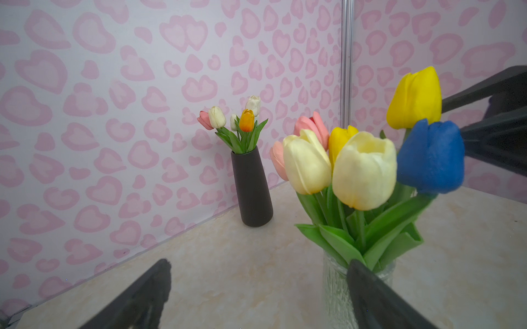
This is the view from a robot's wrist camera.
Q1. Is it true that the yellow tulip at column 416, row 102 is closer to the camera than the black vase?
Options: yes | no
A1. yes

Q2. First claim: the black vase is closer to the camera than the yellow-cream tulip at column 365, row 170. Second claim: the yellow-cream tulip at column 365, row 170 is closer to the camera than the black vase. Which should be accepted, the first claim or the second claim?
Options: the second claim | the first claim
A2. the second claim

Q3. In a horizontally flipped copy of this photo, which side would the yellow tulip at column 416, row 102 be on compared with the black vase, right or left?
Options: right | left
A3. left

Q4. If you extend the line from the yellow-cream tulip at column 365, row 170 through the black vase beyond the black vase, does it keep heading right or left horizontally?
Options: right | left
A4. left

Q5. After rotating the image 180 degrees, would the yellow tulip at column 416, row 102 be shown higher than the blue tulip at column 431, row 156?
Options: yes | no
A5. no

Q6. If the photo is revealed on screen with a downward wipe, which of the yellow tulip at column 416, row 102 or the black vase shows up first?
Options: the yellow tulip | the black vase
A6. the yellow tulip

